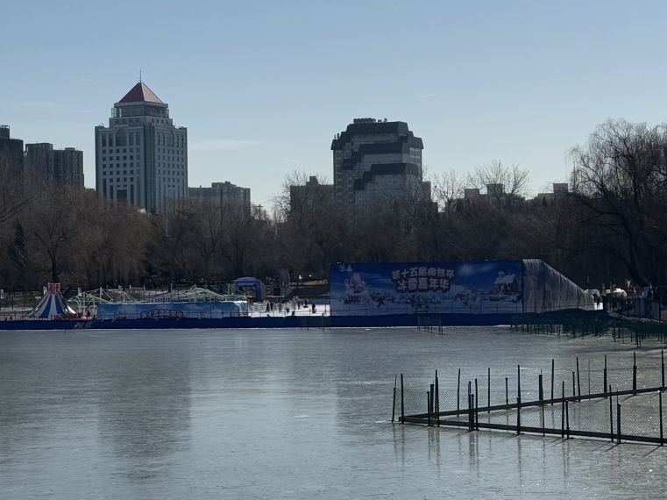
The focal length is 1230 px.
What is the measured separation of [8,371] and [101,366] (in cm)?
355

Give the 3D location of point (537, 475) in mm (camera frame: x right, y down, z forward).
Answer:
(3556, 3930, 21339)

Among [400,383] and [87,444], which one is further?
[400,383]

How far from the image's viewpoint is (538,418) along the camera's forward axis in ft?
95.1

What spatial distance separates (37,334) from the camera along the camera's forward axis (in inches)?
3086

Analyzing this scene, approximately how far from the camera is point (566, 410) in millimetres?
28956

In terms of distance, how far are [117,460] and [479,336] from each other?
45054 millimetres

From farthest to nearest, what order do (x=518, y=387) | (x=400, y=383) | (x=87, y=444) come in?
(x=400, y=383)
(x=518, y=387)
(x=87, y=444)

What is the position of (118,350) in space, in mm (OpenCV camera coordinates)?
(-10204, 4782, 59331)

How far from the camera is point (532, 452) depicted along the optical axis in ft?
78.9

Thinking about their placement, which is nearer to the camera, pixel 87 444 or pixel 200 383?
pixel 87 444

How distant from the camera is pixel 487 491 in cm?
2001

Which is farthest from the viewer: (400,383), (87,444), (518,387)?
(400,383)

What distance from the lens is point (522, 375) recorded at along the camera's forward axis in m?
40.6

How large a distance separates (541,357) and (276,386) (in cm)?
1461

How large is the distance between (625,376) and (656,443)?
15.7 meters

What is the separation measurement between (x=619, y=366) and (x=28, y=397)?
20892 mm

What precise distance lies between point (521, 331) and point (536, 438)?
4702 cm

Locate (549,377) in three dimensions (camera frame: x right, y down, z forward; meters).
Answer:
(7.03, 4.15, 39.79)

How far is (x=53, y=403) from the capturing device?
3494cm

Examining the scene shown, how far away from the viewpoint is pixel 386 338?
2612 inches

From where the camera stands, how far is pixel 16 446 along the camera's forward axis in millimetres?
26290
